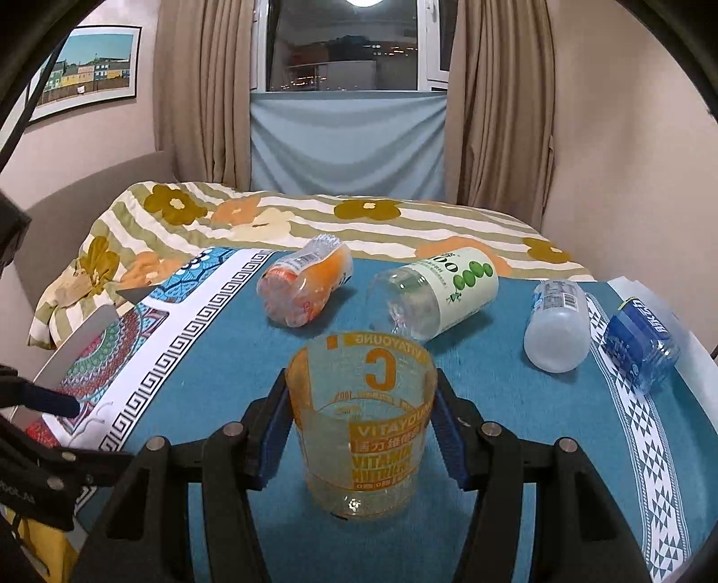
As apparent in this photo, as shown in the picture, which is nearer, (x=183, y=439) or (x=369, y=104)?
(x=183, y=439)

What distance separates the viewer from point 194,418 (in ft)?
0.53

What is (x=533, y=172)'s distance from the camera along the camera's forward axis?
1111 millimetres

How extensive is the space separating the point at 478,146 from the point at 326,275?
133.2cm

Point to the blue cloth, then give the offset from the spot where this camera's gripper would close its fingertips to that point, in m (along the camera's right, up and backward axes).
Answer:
[216, 359], offset (-0.124, -0.009, -0.082)

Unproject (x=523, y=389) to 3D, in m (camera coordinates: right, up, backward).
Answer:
(0.129, -0.065, -0.185)

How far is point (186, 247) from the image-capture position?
0.84 meters

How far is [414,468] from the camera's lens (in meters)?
0.10

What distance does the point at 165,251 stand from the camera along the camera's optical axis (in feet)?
2.65

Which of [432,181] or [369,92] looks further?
[432,181]

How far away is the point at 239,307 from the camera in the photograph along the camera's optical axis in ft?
0.89

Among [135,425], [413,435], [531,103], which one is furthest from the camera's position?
[531,103]

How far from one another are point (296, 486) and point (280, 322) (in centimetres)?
14.4

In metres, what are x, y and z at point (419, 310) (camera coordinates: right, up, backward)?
(0.044, -0.003, -0.203)

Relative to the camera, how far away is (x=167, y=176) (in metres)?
1.19

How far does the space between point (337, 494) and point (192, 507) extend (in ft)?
0.33

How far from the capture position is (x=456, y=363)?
0.21 m

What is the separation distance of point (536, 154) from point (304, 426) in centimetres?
156.3
